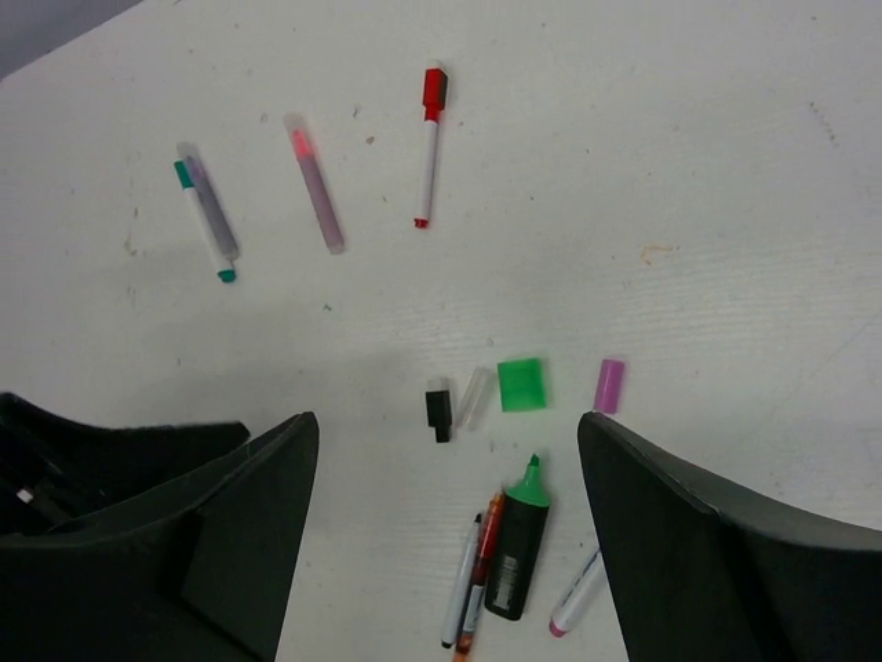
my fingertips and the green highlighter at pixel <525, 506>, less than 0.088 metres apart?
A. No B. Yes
A
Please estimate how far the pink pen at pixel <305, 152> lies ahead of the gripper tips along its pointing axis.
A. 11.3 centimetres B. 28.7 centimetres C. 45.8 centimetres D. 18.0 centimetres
B
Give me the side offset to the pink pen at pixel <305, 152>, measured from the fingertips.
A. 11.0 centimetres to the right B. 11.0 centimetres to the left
B
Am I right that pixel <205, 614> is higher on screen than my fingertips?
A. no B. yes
A
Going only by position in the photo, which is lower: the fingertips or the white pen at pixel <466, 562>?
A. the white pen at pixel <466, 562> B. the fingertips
A
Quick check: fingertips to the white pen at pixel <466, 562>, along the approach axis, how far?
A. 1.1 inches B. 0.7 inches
A
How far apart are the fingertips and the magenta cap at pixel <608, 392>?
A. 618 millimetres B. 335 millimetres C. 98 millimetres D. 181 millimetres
D
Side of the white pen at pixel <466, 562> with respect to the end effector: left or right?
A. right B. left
A
